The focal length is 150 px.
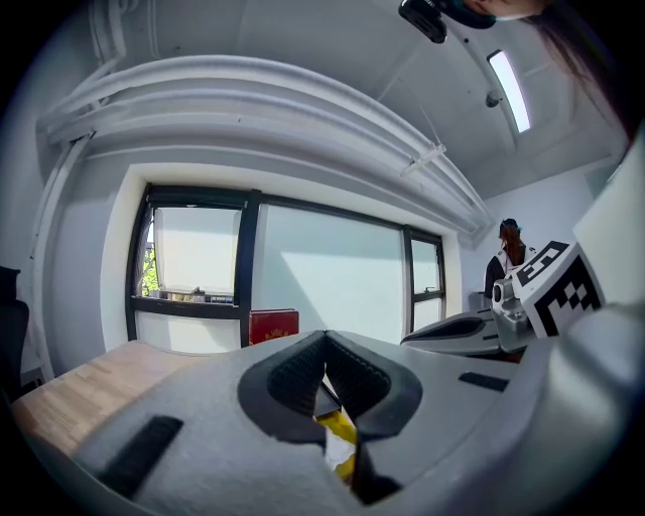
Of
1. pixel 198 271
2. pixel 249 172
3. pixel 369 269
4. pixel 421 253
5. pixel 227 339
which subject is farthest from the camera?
pixel 421 253

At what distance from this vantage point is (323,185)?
1.030 m

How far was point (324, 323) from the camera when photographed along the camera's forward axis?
1255 mm

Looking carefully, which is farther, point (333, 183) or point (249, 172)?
point (333, 183)

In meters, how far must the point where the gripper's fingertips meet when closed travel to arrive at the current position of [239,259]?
1.050

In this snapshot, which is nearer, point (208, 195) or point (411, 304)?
point (208, 195)

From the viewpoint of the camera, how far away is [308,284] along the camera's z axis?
1.243m

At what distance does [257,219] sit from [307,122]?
771 mm

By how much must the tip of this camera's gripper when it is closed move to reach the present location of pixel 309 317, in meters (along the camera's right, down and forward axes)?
(-0.123, 0.458, 1.101)

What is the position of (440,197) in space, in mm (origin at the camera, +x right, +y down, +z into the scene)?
(1329, -679, 1412)

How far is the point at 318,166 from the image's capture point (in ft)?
3.365

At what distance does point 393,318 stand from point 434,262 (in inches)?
45.96

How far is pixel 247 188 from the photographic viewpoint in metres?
1.055

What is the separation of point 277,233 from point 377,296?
1153mm

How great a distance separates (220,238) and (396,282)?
5.982ft

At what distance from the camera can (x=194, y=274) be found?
1012 mm

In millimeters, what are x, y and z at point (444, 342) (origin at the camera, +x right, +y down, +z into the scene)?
(111, 79, 107)

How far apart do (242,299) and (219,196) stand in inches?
31.18

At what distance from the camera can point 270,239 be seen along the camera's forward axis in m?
1.166

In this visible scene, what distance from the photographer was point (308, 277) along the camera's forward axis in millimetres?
1250

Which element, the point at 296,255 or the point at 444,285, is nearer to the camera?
the point at 296,255

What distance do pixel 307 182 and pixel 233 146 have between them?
57.6cm

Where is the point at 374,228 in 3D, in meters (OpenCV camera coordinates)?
(0.550, -0.309, 1.589)

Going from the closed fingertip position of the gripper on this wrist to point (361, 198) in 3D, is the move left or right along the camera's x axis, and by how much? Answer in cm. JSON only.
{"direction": "right", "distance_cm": 29.9}

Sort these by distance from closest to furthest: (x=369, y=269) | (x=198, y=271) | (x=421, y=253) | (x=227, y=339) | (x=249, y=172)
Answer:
(x=249, y=172), (x=227, y=339), (x=198, y=271), (x=369, y=269), (x=421, y=253)

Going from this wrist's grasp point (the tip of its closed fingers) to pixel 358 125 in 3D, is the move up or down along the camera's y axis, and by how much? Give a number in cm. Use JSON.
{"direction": "up", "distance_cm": 86.2}

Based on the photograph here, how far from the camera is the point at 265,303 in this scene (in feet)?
3.562
